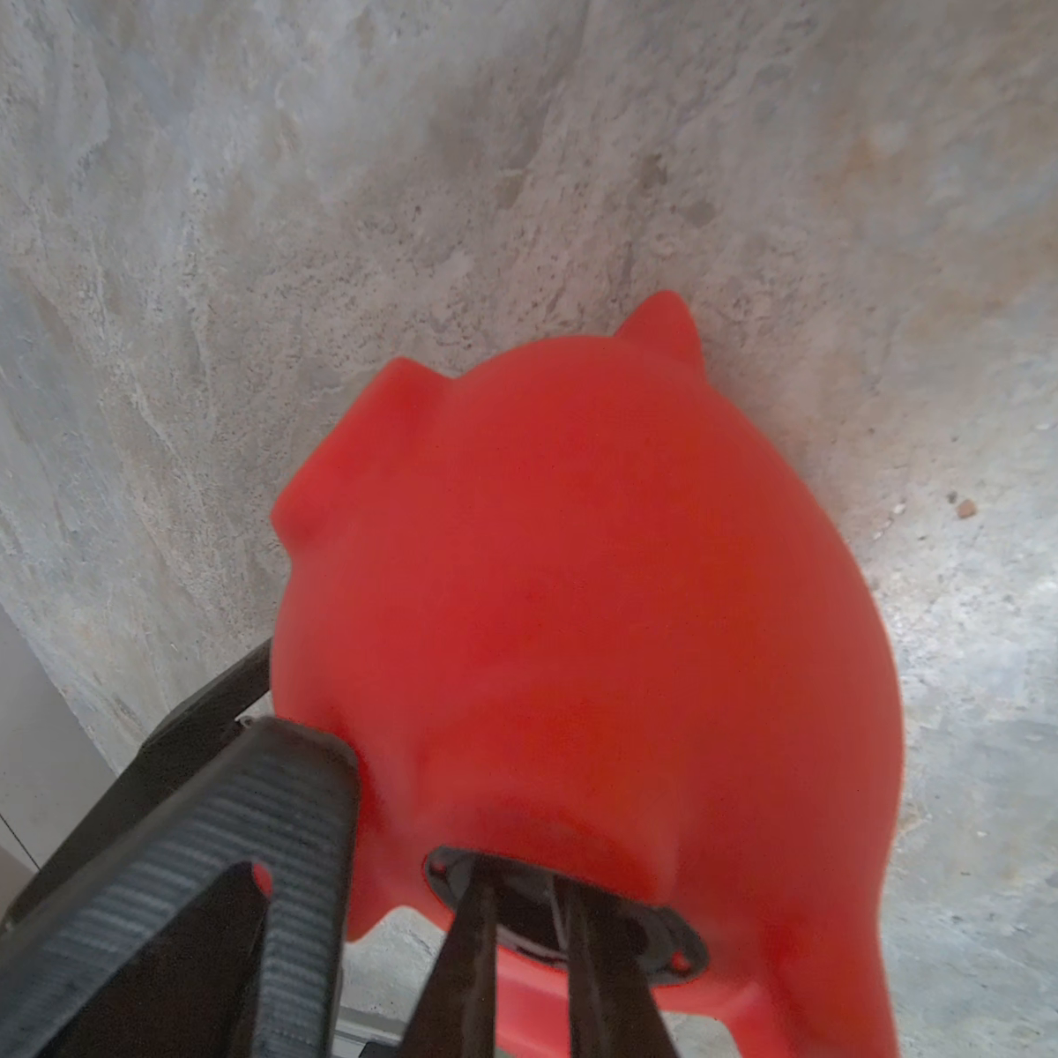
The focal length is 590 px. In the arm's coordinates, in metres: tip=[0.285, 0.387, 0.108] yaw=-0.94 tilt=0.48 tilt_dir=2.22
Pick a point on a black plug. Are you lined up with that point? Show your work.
Black plug: at (637, 931)
Going straight down, the gripper lands at: (688, 610)
Gap right in the picture ≈ 0.018 m (measured parallel to the ground, though from here the point appears left of the landing spot)
Gap up in the picture ≈ 0.013 m (measured parallel to the ground, though from here the point appears below the landing spot)
Picture right, in the arm's axes = (cos(yaw), sin(yaw)) = (cos(-0.94), sin(-0.94)) = (0.590, -0.808)
Picture up, in the arm's axes = (-sin(yaw), cos(yaw)) = (0.808, 0.590)
Move = gap right × picture right + gap up × picture up = 0.018 × (0.590, -0.808) + 0.013 × (0.808, 0.590) = (0.021, -0.007) m
New position = tip + move = (0.285, 0.387) + (0.021, -0.007) = (0.306, 0.380) m
Distance to move = √(0.021² + (-0.007)²) = 0.022 m
Lined up (within 0.02 m)? 0.022 ≥ 0.02, so no
